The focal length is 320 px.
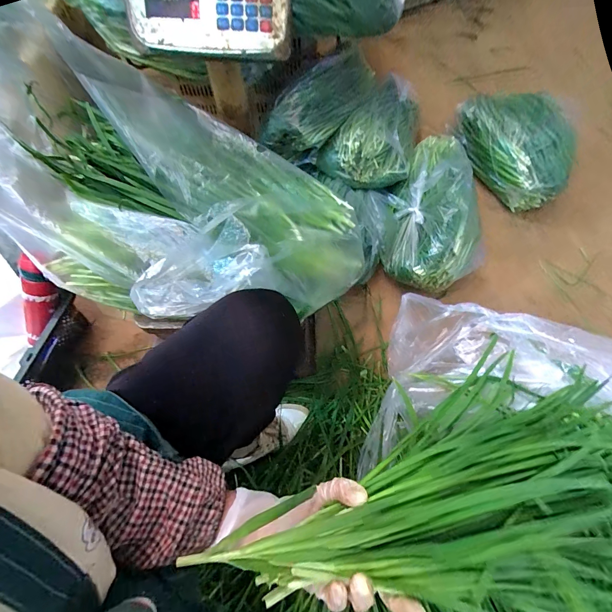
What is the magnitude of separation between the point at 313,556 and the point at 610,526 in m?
0.332

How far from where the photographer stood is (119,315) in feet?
2.707

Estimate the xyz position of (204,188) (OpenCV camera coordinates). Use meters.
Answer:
(-0.155, -0.180, 0.490)

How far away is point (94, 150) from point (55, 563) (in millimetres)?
542

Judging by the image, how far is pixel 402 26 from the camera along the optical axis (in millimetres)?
1830

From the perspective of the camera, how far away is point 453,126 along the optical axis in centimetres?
103.7

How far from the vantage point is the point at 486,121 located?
93.2 cm

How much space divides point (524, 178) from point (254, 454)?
955 millimetres

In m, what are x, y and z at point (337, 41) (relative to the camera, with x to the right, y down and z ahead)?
(0.087, -0.745, 0.902)

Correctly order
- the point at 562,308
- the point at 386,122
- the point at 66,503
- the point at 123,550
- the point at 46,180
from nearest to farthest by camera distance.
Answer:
1. the point at 66,503
2. the point at 123,550
3. the point at 46,180
4. the point at 562,308
5. the point at 386,122

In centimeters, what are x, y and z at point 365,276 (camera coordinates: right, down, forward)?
(15.7, -7.8, 84.4)

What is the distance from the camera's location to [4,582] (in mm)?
176

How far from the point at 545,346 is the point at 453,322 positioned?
0.459 feet

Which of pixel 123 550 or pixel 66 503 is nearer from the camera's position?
pixel 66 503

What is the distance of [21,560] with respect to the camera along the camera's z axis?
18.3cm

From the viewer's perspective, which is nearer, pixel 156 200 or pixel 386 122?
pixel 156 200

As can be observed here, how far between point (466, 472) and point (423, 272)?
1.677ft

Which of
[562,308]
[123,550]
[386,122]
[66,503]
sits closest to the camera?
[66,503]

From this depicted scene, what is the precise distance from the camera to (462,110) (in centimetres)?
101.4

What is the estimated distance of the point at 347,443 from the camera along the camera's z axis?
0.649 meters

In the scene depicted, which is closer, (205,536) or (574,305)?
(205,536)

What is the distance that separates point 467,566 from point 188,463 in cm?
28.0

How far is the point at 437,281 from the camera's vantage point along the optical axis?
78.0 centimetres
